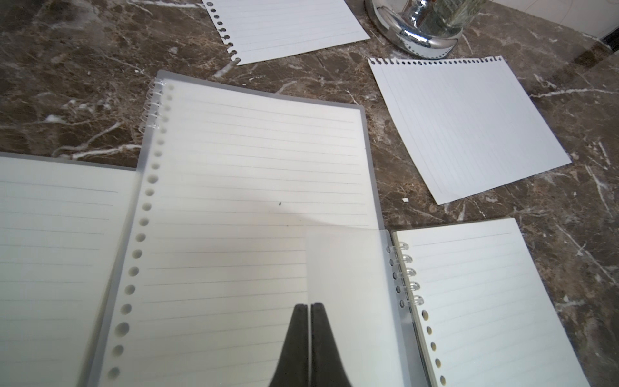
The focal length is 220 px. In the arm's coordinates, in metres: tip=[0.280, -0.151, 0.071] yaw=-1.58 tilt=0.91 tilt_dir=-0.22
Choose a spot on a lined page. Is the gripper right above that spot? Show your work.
Lined page: pixel (63, 202)
Spot straight below the gripper: (286, 307)
Error right in the image ≈ -0.145 m
Error up in the image ≈ 0.059 m
Image right, in the arm's axes = (cos(yaw), sin(yaw)) = (cos(-1.58), sin(-1.58)) = (-0.009, -1.000)
Image up, in the arm's axes = (-sin(yaw), cos(yaw)) = (1.000, -0.009)
Move = error right × image right + error up × image up = -0.145 × (-0.009, -1.000) + 0.059 × (1.000, -0.009) = (0.060, 0.144) m
Target = tip + move = (0.280, -0.151) + (0.060, 0.144) = (0.340, -0.007) m
Distance to move = √(0.060² + 0.144²) = 0.156 m
Lined up (within 0.02 m)? 0.156 ≥ 0.02, so no
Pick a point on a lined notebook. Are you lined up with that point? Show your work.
Lined notebook: pixel (267, 30)
Spot straight below the gripper: (286, 307)
Error right in the image ≈ -0.029 m
Error up in the image ≈ 0.258 m
Image right, in the arm's axes = (cos(yaw), sin(yaw)) = (cos(-1.58), sin(-1.58)) = (-0.009, -1.000)
Image up, in the arm's axes = (-sin(yaw), cos(yaw)) = (1.000, -0.009)
Move = error right × image right + error up × image up = -0.029 × (-0.009, -1.000) + 0.258 × (1.000, -0.009) = (0.258, 0.027) m
Target = tip + move = (0.280, -0.151) + (0.258, 0.027) = (0.538, -0.124) m
Distance to move = √(0.258² + 0.027²) = 0.259 m
Lined up (within 0.02 m)? 0.259 ≥ 0.02, so no
